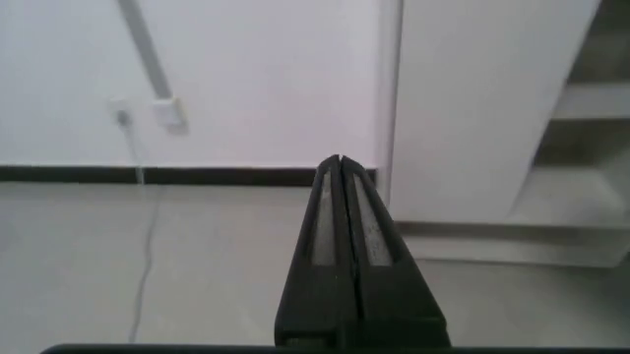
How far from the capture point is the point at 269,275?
737 millimetres

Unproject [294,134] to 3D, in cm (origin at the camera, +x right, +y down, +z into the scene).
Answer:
(-4.3, -12.5, 84.4)

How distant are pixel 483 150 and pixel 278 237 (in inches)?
19.84

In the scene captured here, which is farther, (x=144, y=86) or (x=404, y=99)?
(x=144, y=86)

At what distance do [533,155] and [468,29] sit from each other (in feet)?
0.803

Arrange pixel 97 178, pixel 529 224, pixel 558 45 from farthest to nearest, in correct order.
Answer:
pixel 97 178
pixel 529 224
pixel 558 45

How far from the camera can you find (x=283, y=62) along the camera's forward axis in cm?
73.4

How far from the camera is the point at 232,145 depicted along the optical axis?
889 mm

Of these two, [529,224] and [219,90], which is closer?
[529,224]

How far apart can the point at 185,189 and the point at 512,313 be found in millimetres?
885

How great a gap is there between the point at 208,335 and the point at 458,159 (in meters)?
0.595

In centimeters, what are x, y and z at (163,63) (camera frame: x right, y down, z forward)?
(-35.6, -28.7, 77.1)

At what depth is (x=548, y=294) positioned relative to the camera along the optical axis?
0.648m

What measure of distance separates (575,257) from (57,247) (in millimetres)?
1297

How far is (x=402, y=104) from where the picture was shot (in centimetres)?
48.8

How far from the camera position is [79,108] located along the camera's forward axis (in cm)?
88.4

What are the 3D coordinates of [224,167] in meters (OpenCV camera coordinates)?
(-0.250, -0.041, 0.930)

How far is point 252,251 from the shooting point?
0.790 meters

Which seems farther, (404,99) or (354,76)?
(354,76)

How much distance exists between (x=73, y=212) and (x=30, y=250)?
5.47 inches

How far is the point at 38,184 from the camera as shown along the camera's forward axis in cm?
106.9

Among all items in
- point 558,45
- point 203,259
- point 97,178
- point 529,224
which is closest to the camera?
point 558,45

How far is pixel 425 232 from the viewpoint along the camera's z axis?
740mm
